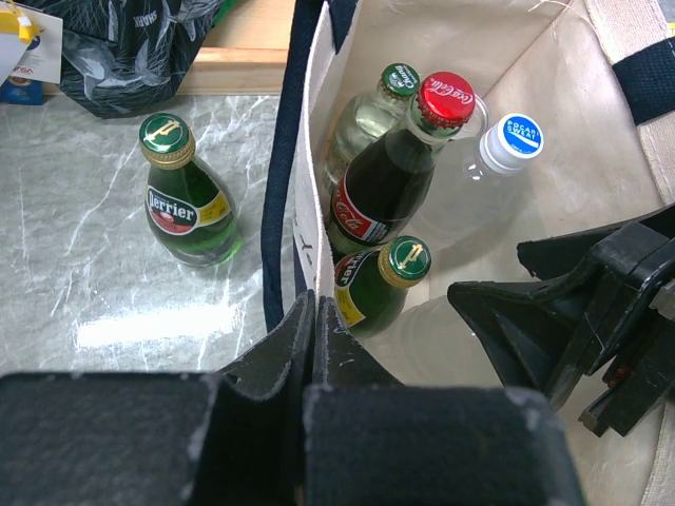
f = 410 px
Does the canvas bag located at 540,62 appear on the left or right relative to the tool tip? right
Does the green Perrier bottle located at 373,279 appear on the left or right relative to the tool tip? right
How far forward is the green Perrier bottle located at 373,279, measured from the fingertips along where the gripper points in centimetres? 7.1
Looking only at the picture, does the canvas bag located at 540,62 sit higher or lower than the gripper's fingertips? higher
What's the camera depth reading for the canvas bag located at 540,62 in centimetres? 27.8
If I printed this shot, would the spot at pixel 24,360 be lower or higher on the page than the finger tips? lower
